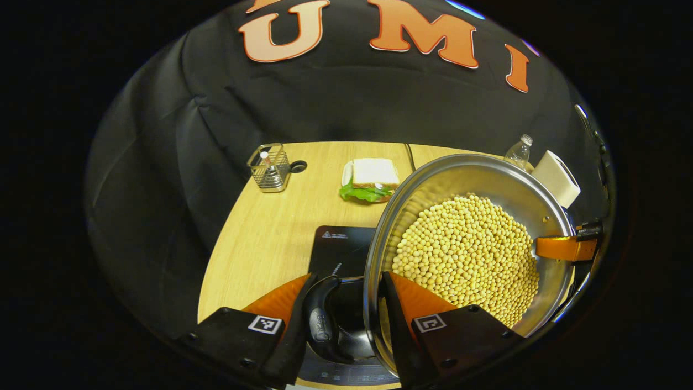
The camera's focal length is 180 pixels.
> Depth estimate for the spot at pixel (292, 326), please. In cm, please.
6.3
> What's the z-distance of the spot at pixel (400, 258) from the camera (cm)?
16.7
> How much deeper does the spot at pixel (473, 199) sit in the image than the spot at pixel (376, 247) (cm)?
7.2
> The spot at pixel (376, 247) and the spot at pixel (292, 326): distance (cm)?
8.2
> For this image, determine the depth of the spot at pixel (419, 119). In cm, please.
43.6
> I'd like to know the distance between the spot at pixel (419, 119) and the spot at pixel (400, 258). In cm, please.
44.5
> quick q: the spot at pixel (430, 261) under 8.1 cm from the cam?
no
